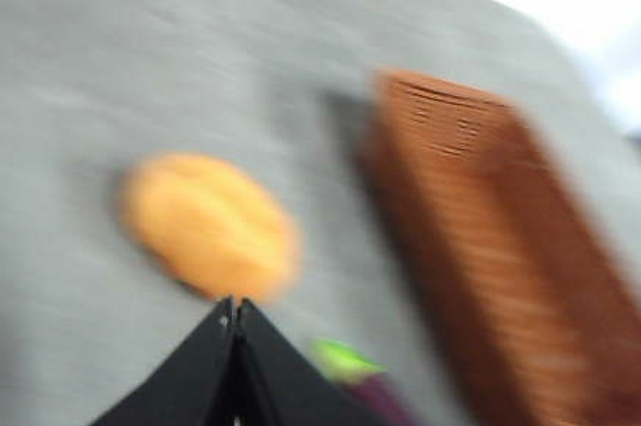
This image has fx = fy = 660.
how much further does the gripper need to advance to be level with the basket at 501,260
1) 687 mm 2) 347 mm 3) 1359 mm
2
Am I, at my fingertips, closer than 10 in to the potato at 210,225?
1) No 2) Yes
2
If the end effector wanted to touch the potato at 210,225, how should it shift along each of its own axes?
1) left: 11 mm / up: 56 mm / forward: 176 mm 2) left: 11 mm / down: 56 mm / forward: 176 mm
2
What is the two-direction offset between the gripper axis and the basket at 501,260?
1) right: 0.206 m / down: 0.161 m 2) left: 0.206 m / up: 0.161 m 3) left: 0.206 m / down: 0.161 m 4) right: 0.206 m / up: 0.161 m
1
